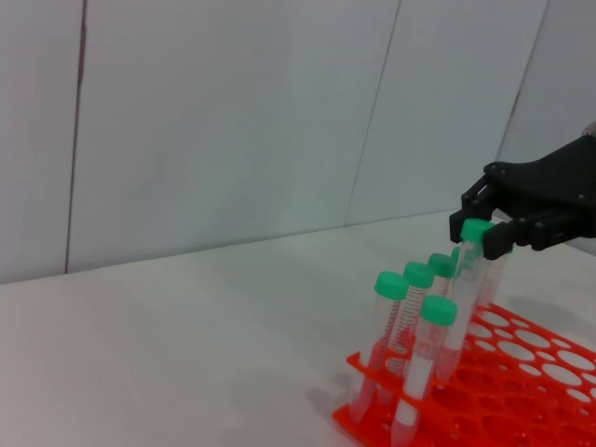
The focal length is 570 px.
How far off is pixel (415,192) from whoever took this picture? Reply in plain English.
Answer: Estimated at 0.887 metres.
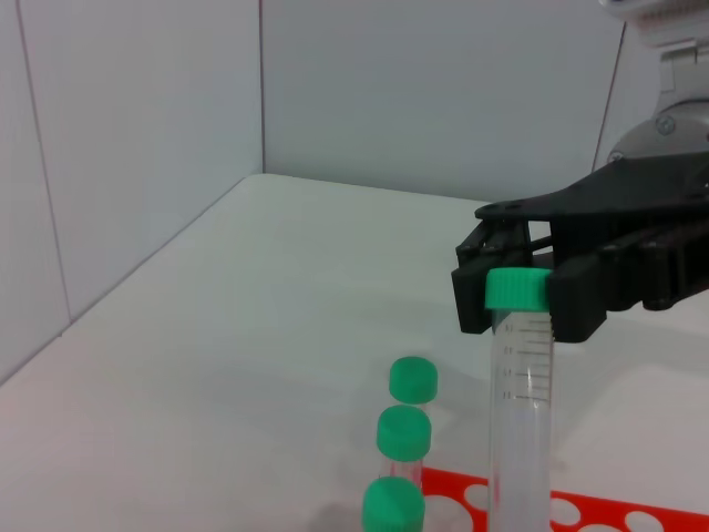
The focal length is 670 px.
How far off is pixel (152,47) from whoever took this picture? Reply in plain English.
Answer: Estimated at 0.544 metres.
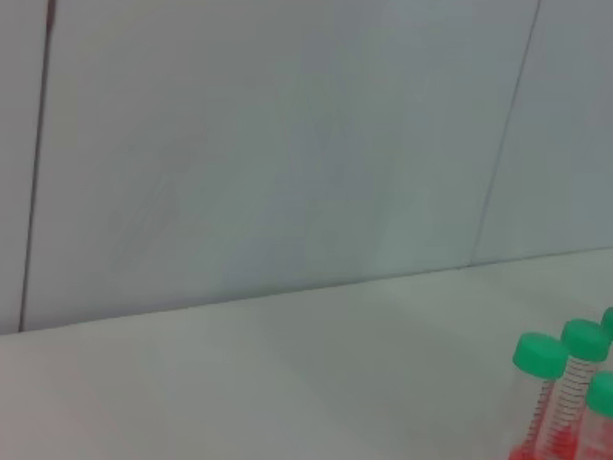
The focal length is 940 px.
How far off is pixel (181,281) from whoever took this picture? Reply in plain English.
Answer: Estimated at 0.620 metres.
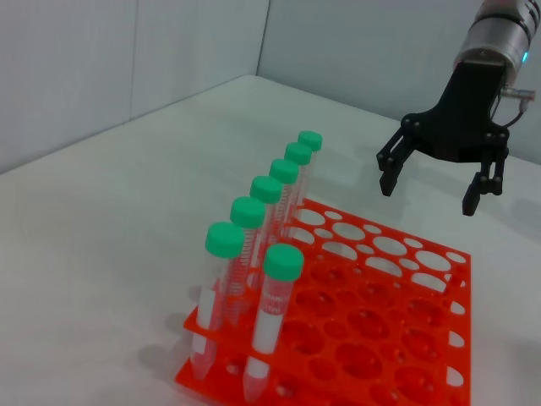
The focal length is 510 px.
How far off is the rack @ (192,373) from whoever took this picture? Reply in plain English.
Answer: Estimated at 0.328 metres.
